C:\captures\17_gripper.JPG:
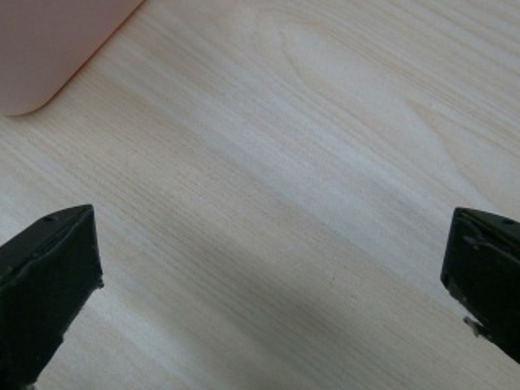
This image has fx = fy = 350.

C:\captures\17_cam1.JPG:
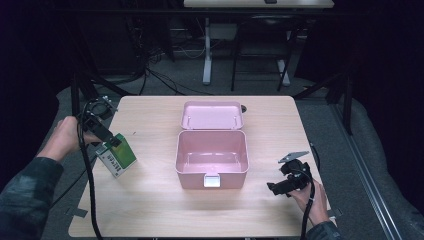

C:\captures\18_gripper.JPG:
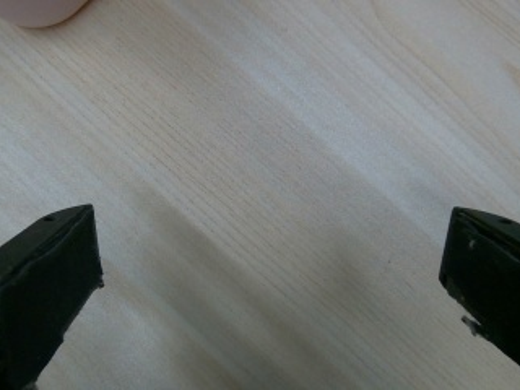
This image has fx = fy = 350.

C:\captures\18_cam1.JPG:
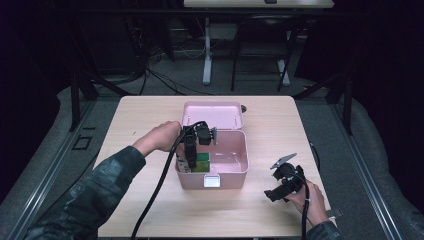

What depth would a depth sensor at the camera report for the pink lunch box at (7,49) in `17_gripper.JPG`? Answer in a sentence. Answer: The distance from the camera to the pink lunch box at (7,49) in `17_gripper.JPG` is 118 millimeters.
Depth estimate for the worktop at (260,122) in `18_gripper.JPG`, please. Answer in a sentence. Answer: The camera depth at the worktop at (260,122) in `18_gripper.JPG` is 125 millimeters.
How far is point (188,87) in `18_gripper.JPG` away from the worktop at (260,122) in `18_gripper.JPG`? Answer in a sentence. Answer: From point (188,87) in `18_gripper.JPG` to the worktop at (260,122) in `18_gripper.JPG` it is 29 millimeters.
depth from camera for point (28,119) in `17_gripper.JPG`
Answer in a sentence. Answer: The picture puts point (28,119) in `17_gripper.JPG` at a depth of 147 millimeters.
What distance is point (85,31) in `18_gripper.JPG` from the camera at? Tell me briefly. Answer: The depth of point (85,31) in `18_gripper.JPG` is 123 millimeters.
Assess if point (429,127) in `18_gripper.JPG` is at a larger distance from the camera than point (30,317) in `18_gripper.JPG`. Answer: yes
